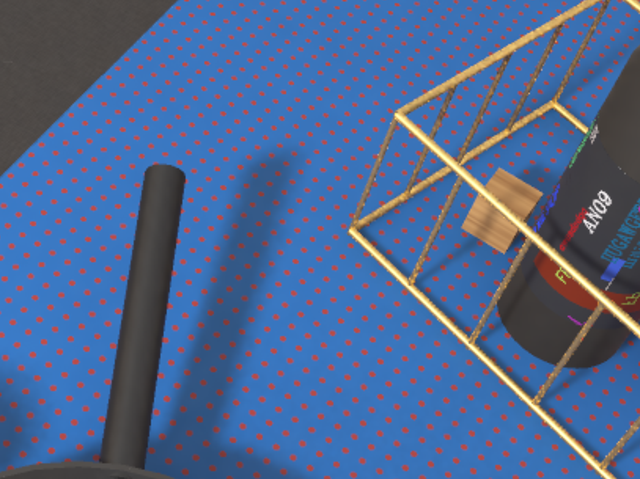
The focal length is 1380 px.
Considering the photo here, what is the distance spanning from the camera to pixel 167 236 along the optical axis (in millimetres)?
703

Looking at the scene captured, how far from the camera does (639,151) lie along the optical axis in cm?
67.2

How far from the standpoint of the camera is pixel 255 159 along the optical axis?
0.839 meters

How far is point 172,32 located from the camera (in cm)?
89.1

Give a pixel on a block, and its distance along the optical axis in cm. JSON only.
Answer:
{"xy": [491, 220], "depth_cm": 82.6}

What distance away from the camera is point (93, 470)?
637mm

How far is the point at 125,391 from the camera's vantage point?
659mm

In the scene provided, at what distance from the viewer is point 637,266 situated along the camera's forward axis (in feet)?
2.368

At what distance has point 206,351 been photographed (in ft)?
2.448
